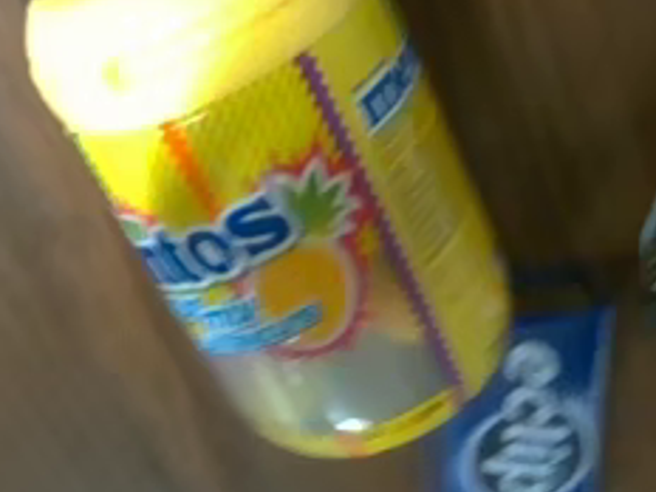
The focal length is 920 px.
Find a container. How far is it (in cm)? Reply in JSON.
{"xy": [227, 74], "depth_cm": 12.8}
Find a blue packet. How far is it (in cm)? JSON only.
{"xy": [521, 439], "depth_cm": 20.5}
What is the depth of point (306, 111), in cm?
13.2
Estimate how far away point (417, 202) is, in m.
0.145
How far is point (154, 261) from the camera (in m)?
0.149
